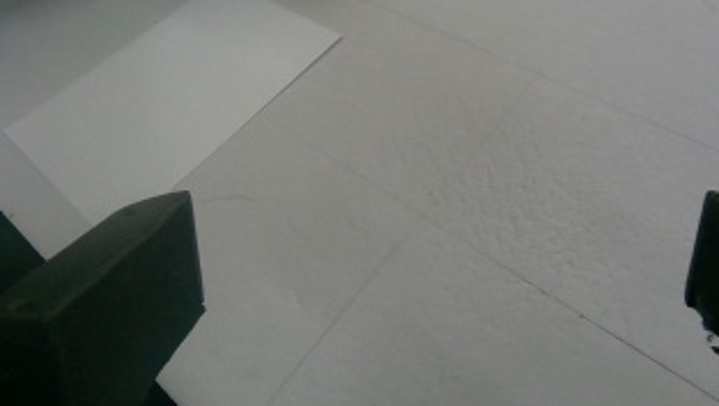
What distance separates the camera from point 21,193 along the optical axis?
244 mm

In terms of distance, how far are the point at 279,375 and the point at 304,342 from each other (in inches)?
0.53

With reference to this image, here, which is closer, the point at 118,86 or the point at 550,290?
the point at 550,290

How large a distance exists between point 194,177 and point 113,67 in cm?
9.9

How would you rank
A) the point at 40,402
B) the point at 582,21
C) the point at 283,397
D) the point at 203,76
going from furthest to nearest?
the point at 203,76 > the point at 582,21 > the point at 283,397 > the point at 40,402

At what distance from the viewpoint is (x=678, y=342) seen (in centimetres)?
15.9

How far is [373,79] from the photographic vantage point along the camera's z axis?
242 millimetres

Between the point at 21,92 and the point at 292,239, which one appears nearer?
the point at 292,239

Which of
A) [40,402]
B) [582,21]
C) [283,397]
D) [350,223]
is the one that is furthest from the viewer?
[582,21]

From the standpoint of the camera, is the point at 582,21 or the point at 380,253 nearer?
the point at 380,253

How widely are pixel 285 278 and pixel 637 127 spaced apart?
6.24 inches

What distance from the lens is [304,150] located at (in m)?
0.227

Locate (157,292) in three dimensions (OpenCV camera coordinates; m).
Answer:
(-0.028, 0.012, 0.072)

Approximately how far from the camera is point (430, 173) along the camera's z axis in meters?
0.209

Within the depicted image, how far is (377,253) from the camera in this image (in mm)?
195

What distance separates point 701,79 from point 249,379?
0.740 feet

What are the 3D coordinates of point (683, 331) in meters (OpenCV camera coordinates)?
(0.108, 0.043, 0.160)

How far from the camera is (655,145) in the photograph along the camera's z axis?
19.6 centimetres

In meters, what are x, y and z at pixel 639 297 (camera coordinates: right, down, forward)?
(0.098, 0.033, 0.168)

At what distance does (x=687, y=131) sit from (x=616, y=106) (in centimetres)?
3.0

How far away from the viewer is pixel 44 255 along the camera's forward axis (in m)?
0.223

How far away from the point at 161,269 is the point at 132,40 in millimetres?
261

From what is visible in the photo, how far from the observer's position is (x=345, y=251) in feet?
0.652
